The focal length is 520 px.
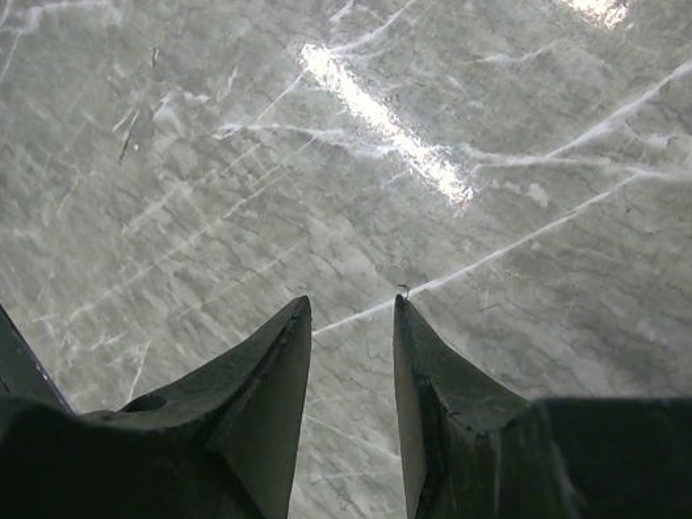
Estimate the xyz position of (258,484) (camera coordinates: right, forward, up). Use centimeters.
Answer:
(-1.5, 9.0, -3.8)

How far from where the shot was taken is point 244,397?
8.2 centimetres

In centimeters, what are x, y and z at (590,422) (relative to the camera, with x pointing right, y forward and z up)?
(1.6, 3.2, -1.0)

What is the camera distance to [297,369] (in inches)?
5.21

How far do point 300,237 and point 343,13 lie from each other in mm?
100

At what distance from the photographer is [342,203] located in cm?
22.9

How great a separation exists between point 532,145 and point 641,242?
1.90 inches

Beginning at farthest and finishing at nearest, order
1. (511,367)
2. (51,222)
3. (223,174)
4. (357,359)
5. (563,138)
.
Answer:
(51,222) → (223,174) → (357,359) → (511,367) → (563,138)

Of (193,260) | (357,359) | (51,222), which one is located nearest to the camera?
(357,359)

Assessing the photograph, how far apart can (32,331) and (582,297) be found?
44.3cm

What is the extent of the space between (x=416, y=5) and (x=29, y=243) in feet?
1.189

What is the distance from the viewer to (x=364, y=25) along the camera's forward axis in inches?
7.95

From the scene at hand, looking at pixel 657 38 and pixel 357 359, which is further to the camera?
pixel 357 359

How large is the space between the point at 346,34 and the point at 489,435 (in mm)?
197

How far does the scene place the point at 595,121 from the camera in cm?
16.3

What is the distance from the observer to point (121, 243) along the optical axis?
0.336 meters

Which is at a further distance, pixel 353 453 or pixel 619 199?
pixel 353 453

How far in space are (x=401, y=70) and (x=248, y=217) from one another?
110 millimetres

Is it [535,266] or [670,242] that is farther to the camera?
[535,266]

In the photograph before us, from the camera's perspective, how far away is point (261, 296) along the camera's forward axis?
0.896 ft

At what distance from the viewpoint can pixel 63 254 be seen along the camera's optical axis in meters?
0.383

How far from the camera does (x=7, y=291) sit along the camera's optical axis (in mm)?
455

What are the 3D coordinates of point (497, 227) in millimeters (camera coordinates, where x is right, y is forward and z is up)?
(57, 191, 12)
